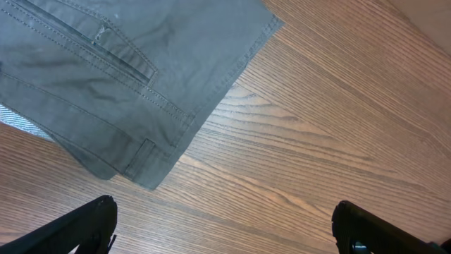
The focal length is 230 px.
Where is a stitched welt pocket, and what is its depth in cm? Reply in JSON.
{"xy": [88, 38], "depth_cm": 21.7}
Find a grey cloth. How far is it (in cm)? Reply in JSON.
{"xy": [122, 68], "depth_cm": 22.9}
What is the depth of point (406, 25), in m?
0.412
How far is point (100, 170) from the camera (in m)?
0.253
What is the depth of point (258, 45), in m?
0.260
